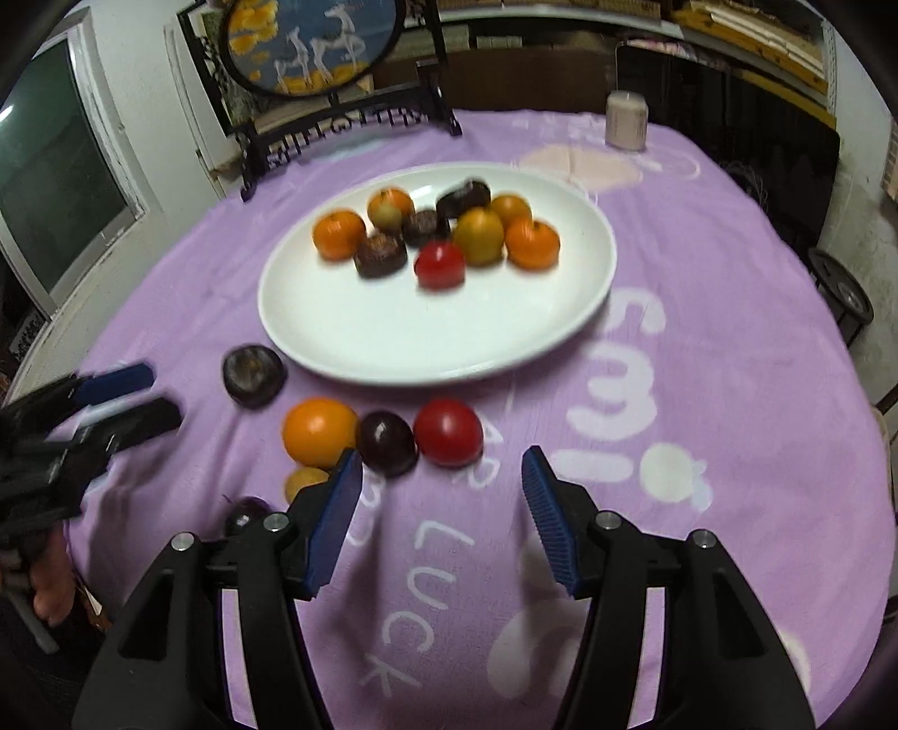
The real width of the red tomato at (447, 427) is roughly 1.2 in.
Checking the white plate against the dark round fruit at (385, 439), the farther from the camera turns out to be the white plate.
